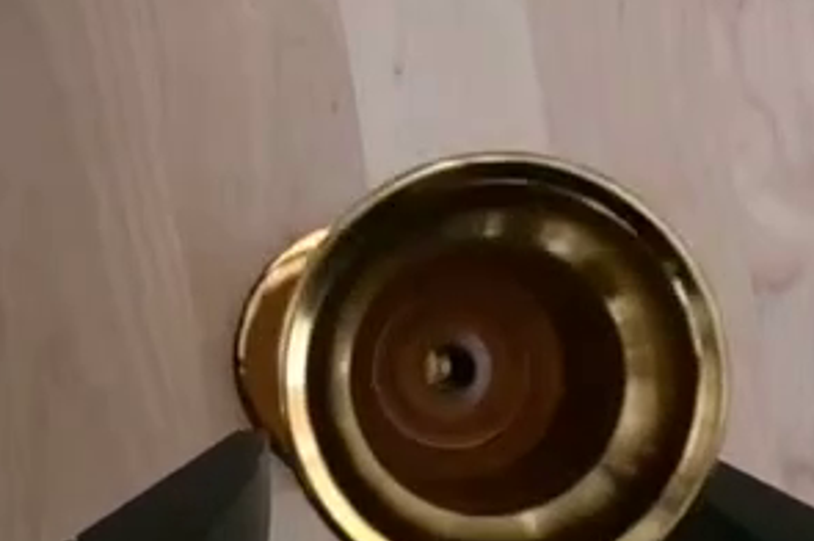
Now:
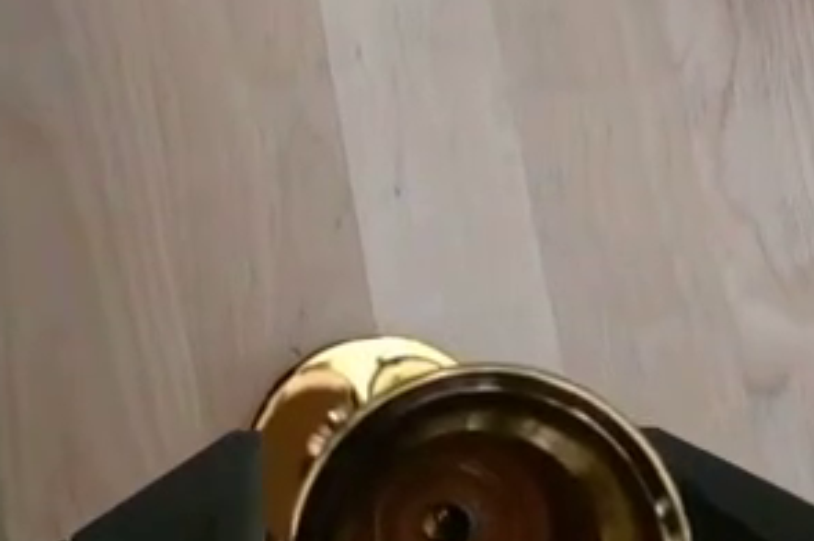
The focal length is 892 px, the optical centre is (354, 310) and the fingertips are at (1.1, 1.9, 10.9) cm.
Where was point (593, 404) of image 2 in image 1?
[616, 195]
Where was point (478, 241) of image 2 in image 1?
[481, 125]
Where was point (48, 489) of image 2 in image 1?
[32, 365]
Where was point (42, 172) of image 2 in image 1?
[22, 43]
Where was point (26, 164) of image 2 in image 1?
[3, 29]
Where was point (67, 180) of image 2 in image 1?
[47, 48]
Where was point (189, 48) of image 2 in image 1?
out of view
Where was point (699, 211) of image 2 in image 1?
[712, 97]
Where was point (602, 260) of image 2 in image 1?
[610, 147]
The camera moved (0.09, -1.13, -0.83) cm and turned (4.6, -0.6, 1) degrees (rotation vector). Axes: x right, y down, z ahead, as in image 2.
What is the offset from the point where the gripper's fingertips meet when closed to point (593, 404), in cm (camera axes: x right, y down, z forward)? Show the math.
In image 1: (616, 195)
Lens distortion: small
Without the rotation = (616, 195) rotated by (-4.6, 0.6, -1) degrees = (623, 262)
Parallax in y = 262 - 404 = -142 px
Pixels from centre = 262 - 310 = -48 px
Depth = (focal length * move down - pixels from centre * move ahead) / parallax = (892 * (-1.13) - (-48) * (-0.83)) / (-142) = (-1007.96 - 39.84) / (-142) = -1047.8 / (-142) = 7.4 cm
Right of the camera = (x - centre x) * depth / focal length = (593 - 354) * 7.4 / 892 = 2.0 cm
Down from the camera = (y - centre y) * depth / focal length = (404 - 310) * 7.4 / 892 = 0.8 cm
From the fingertips = (right, down, depth) - fingertips = (2.0, 0.8, 7.4) - (1.1, 1.9, 10.9) = (0.9, -1.1, -3.5) cm
Between the fingers? no
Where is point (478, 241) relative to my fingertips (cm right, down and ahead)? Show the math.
In image 1: (481, 125)
Lens distortion: small
Without the rotation = (481, 125) rotated by (-4.6, 0.6, -1) degrees = (486, 196)
Parallax in y = 196 - 241 = -45 px
Pixels from centre = 196 - 310 = -114 px
Depth = (focal length * move down - pixels from centre * move ahead) / parallax = (892 * (-1.13) - (-114) * (-0.83)) / (-45) = (-1007.96 - 94.62) / (-45) = -1102.58 / (-45) = 24.5 cm
Right of the camera = (x - centre x) * depth / focal length = (478 - 354) * 24.5 / 892 = 3.4 cm
Down from the camera = (y - centre y) * depth / focal length = (241 - 310) * 24.5 / 892 = -1.9 cm
From the fingertips = (right, down, depth) - fingertips = (3.4, -1.9, 24.5) - (1.1, 1.9, 10.9) = (2.3, -3.8, 13.6) cm
Between the fingers? no
